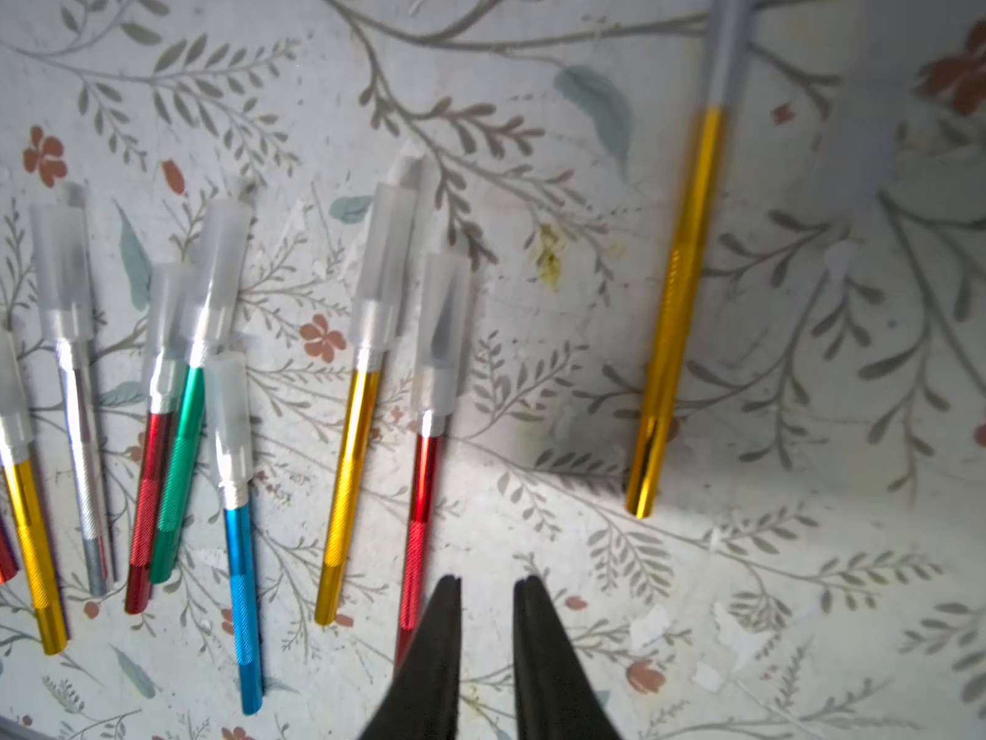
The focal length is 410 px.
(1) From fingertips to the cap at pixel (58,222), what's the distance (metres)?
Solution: 0.164 metres.
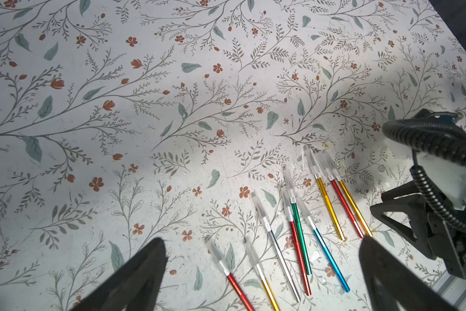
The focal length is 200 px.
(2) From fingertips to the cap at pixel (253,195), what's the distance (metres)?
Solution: 0.208 metres.
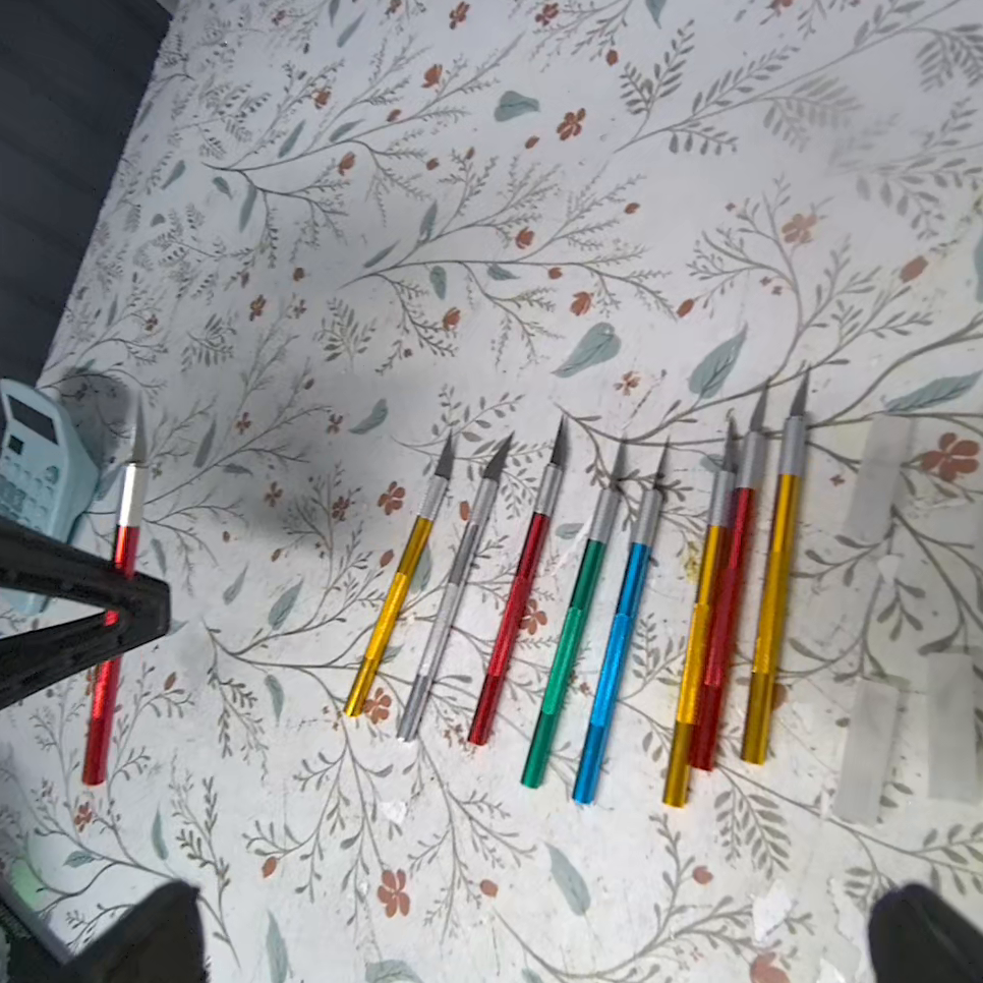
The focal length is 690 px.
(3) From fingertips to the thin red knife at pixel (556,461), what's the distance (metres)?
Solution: 0.218 metres.
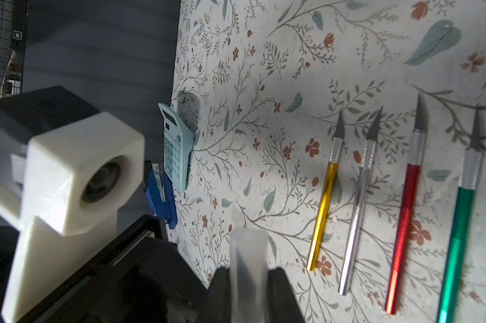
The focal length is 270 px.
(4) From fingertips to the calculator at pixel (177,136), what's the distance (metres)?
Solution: 0.420 metres.
